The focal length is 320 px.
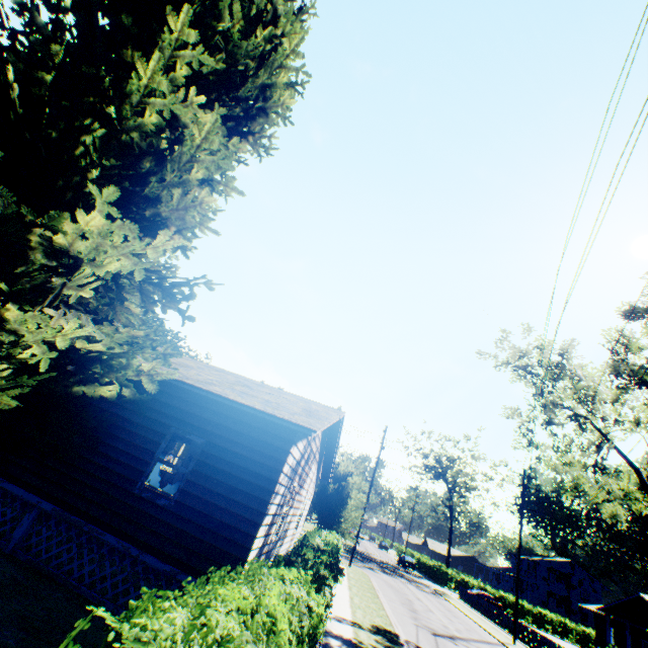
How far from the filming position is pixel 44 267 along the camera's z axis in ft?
21.5

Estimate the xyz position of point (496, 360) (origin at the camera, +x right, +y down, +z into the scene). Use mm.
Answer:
(13212, 2828, 24797)

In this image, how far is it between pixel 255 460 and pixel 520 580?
7931 centimetres

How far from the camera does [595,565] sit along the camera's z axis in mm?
71438

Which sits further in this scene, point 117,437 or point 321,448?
point 321,448

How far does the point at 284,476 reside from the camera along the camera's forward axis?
802 cm

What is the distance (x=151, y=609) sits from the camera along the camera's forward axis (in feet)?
9.41

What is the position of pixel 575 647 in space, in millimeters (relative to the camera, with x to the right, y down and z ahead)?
(31014, 39875, 39938)

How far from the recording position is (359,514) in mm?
21984

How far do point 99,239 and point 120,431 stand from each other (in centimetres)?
501

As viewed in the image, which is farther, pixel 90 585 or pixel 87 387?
pixel 90 585

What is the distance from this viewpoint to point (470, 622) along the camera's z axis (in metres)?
25.0

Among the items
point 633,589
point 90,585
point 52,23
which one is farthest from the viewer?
point 633,589

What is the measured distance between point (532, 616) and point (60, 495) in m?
63.3

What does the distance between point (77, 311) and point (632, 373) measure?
90.3ft

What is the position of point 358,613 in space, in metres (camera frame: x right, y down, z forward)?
(1.49, 12.32, 13.80)

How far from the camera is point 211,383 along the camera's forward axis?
8.67 metres

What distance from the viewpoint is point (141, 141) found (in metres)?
7.52

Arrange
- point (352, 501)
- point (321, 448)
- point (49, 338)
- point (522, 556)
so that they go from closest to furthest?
point (49, 338)
point (321, 448)
point (352, 501)
point (522, 556)

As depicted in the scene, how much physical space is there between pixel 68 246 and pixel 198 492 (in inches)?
233

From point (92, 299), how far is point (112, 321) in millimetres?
2121

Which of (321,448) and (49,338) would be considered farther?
(321,448)

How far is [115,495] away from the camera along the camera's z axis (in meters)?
7.58
